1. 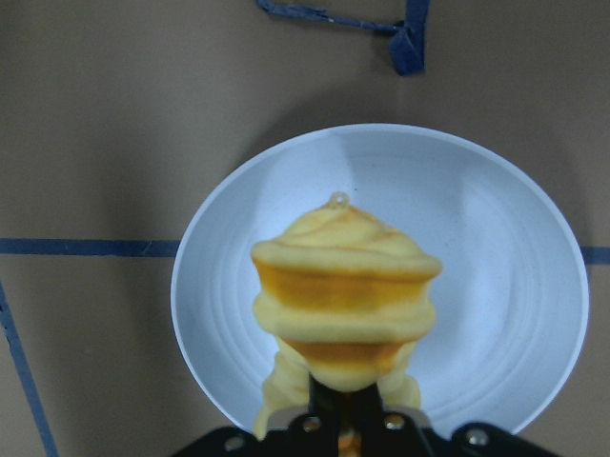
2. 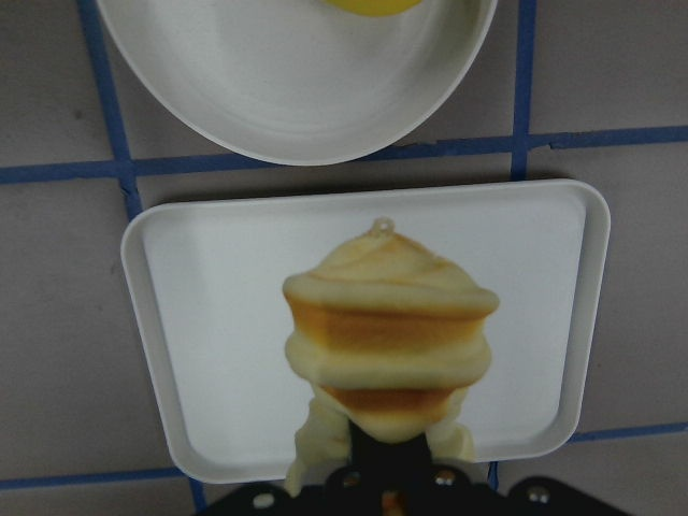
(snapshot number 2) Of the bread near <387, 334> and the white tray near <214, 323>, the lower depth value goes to the bread.
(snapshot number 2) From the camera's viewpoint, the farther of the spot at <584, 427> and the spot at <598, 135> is the spot at <584, 427>.
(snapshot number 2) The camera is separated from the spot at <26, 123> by 28.2 centimetres.
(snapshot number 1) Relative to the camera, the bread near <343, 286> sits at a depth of 11.7 centimetres.
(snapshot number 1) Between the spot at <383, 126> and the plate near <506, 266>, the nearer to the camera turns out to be the spot at <383, 126>.
